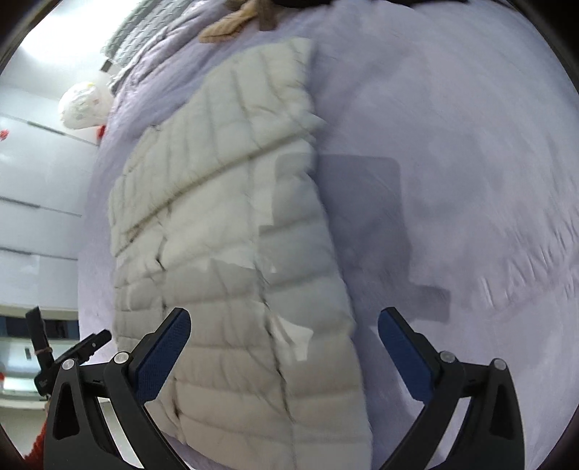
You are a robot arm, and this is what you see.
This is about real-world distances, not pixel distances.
A straight line from the spot at (x=386, y=155) to the spot at (x=355, y=112) would be 51 millimetres long.
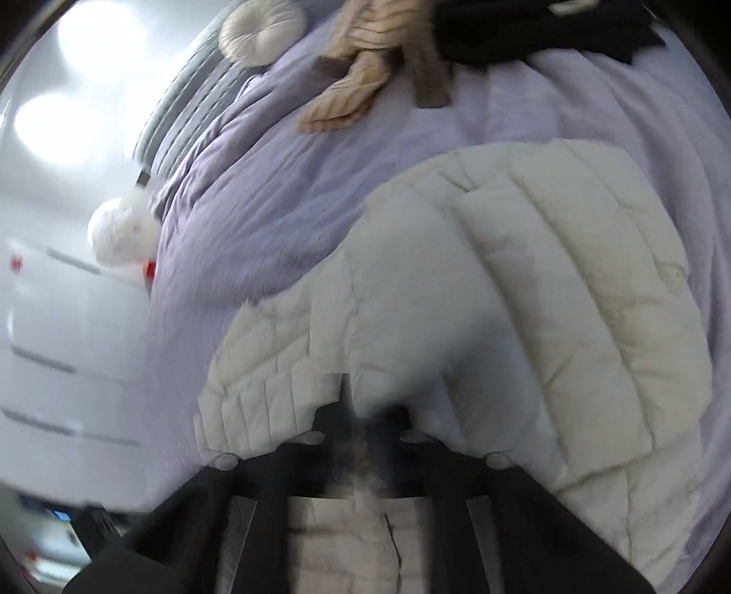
A straight line from the spot at (x=353, y=105) to the spot at (x=595, y=232) would be 356 millimetres long.
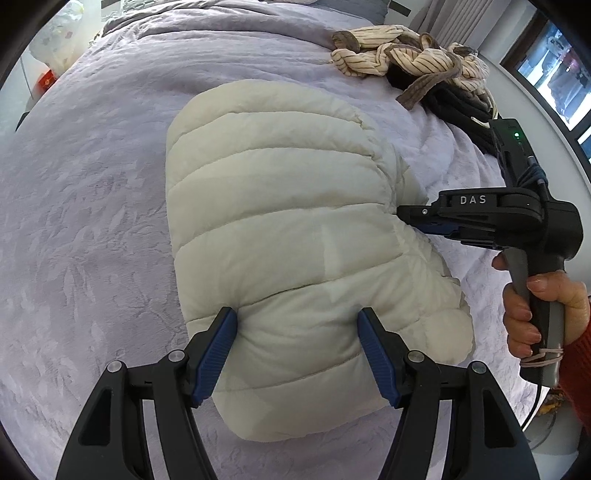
A straight line from the cream quilted puffer jacket at (x=280, y=229) to the spot at (x=373, y=283) would be 64 millimetres long.
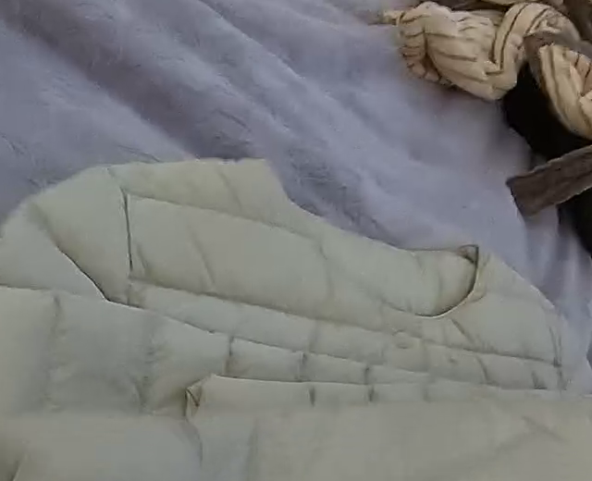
A straight line from the spot at (x=493, y=134) to the cream quilted puffer jacket at (x=249, y=328) would be 408 millimetres long.
